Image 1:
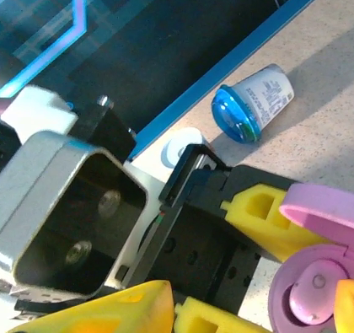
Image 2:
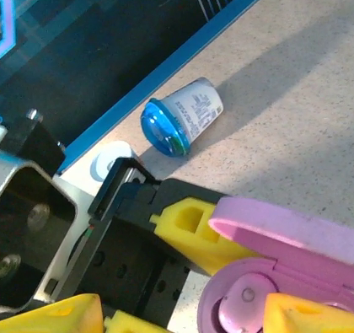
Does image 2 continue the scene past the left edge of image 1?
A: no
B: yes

A

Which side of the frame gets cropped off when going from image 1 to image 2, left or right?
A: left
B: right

A

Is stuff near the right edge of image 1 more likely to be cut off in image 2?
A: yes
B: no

B

